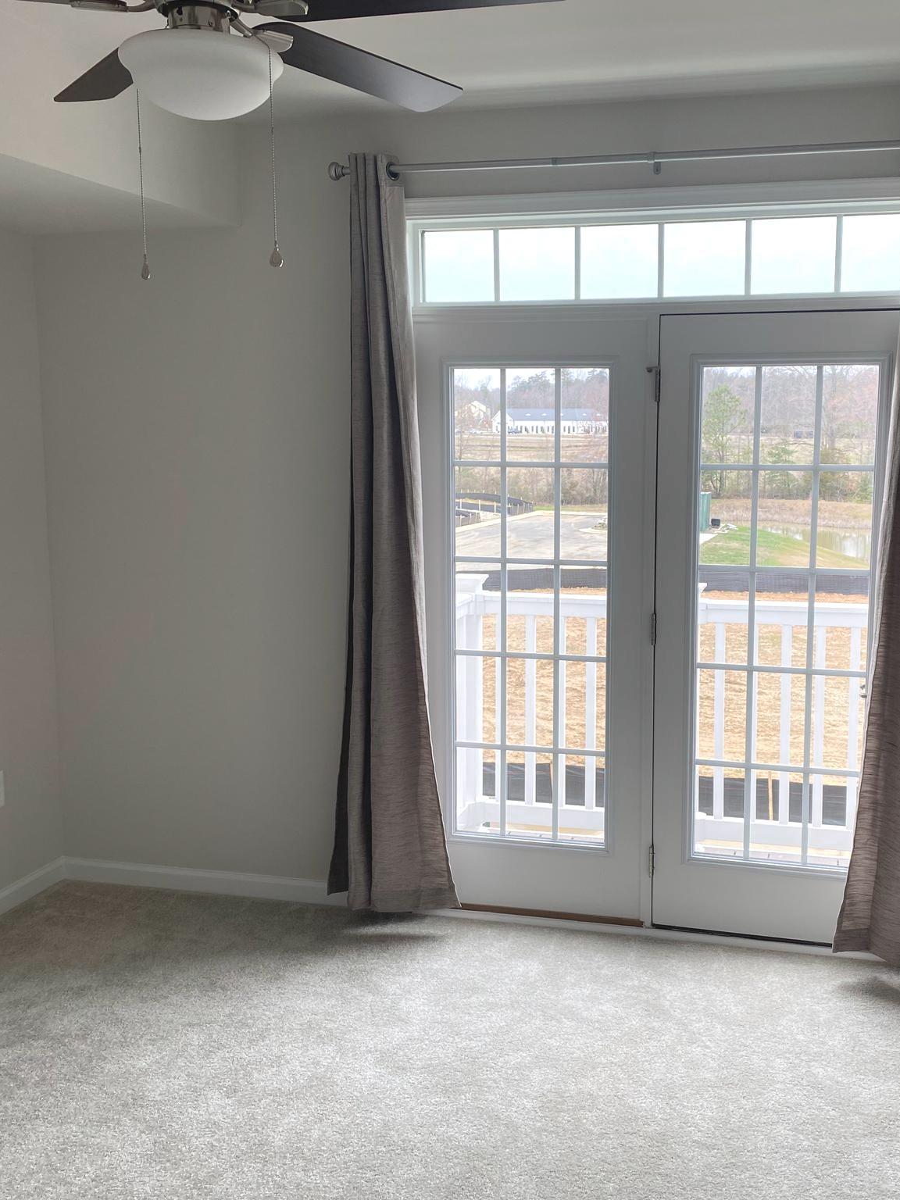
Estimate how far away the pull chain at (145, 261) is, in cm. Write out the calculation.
Edge pixels: (139, 90), (145, 280)
Physical size ≈ 34.2 cm
Apparent size = sqrt((145 - 139)^2 + (280 - 90)^2) = 190 px
Focal length ≈ 1200 px
Depth = focal length * physical size / apparent size = 1200 * 34.2 / 190 = 216.0 cm
